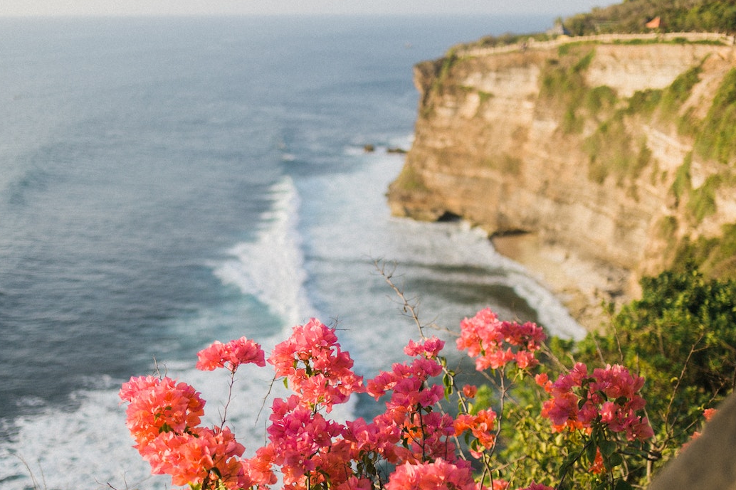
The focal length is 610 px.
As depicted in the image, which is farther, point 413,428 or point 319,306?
point 319,306

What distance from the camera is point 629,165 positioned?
28.6 metres

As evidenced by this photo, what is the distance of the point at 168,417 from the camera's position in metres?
3.16

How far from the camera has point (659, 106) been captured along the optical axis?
2748 cm

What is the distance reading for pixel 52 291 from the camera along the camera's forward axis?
2596 centimetres

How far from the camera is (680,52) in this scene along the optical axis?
27.1 metres

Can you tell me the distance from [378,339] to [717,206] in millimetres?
13542

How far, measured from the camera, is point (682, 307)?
17.1m

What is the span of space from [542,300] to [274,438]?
26.0 meters

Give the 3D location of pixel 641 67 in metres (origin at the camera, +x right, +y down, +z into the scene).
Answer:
(12.40, -8.04, 28.91)

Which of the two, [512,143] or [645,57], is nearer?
[645,57]

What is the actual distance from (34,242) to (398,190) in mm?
21302

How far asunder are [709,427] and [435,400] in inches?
120

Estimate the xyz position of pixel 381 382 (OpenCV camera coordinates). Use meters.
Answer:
(0.09, 0.91, 4.05)

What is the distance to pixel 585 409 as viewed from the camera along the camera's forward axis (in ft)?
12.6

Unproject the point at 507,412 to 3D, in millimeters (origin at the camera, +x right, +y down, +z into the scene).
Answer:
(1976, 2375, 8742)

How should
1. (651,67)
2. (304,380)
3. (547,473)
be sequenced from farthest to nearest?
(651,67)
(547,473)
(304,380)

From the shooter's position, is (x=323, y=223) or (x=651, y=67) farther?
(x=323, y=223)

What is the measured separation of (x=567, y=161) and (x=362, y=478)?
30.3 metres

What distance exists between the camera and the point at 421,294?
29884 millimetres

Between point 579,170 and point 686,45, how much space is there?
694 cm

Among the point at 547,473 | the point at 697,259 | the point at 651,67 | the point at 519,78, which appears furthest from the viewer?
the point at 519,78

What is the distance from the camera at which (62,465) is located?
636 inches
